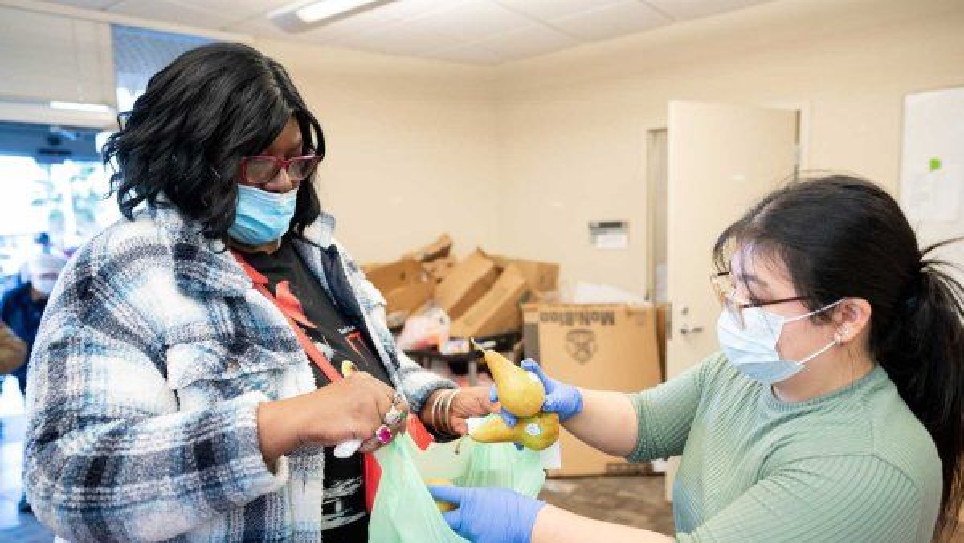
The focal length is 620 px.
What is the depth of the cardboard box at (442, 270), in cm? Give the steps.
Endpoints: (428, 275), (454, 256)
Actual size: about 22.0 cm
Apparent size = sqrt((454 - 428)^2 + (275 - 256)^2) = 32 px
Depth = focal length * actual size / apparent size = 620 * 22.0 / 32 = 426.2 cm
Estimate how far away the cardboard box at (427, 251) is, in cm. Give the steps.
Endpoints: (406, 258), (449, 234)
Actual size: about 33.9 cm
Apparent size = sqrt((449 - 406)^2 + (258 - 234)^2) = 49 px
Depth = focal length * actual size / apparent size = 620 * 33.9 / 49 = 428.9 cm
